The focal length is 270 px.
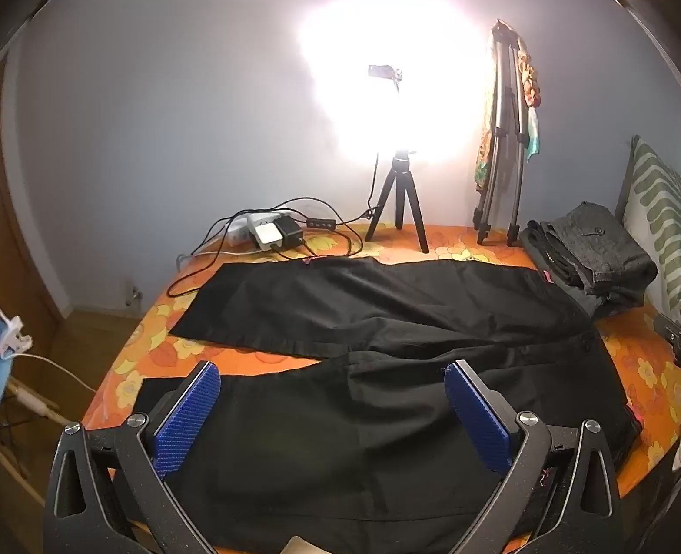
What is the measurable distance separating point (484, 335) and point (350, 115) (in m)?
0.453

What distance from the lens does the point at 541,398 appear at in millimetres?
201

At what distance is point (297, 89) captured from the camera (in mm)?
432

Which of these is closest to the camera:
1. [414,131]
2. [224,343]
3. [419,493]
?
[419,493]

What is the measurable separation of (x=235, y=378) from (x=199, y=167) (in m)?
0.509

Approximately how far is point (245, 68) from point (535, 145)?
609 millimetres

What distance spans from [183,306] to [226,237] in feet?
0.615

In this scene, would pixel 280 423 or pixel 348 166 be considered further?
pixel 348 166

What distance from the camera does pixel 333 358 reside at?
0.925 ft

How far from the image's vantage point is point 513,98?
14.03 inches

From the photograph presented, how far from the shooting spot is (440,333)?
0.288 meters

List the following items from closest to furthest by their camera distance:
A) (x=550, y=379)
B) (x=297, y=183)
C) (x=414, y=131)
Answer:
1. (x=550, y=379)
2. (x=414, y=131)
3. (x=297, y=183)

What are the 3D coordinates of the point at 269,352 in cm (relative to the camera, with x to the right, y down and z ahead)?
(-8.7, 9.3, 31.3)

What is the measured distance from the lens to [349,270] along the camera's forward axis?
42.6 centimetres

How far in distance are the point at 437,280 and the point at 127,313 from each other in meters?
1.166

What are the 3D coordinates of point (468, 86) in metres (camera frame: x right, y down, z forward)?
(0.257, -0.379, 0.385)

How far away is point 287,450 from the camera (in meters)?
0.204

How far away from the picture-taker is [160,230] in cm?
64.3

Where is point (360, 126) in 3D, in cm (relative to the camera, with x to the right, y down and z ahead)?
(4.1, -29.9, 47.1)

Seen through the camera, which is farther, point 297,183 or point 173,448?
point 297,183

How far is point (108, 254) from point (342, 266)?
0.907 metres

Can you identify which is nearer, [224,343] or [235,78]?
[224,343]

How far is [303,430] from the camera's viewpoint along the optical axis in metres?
0.222
